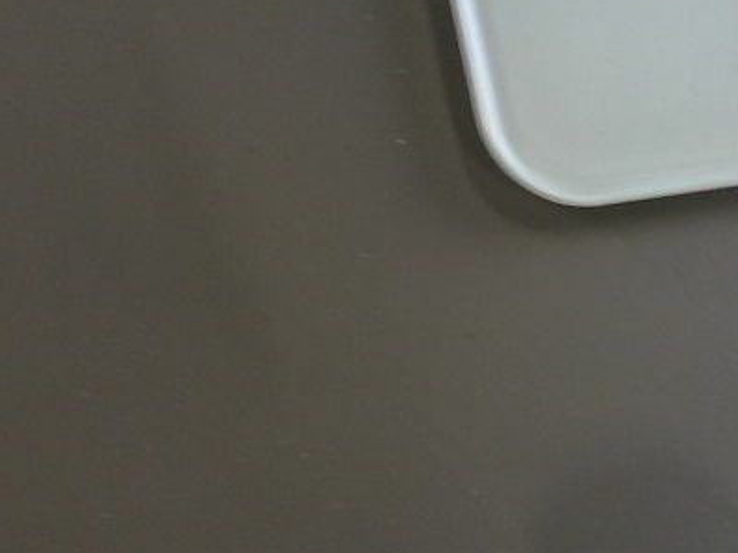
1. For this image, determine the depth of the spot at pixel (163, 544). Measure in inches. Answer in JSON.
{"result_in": 11.5}
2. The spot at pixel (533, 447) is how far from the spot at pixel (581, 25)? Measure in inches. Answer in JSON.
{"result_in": 6.1}
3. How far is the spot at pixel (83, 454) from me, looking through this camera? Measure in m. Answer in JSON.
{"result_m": 0.292}
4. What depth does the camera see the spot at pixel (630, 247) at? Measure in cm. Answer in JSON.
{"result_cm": 30.6}
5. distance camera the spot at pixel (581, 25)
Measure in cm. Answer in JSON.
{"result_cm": 31.2}
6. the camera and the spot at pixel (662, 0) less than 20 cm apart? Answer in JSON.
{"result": false}
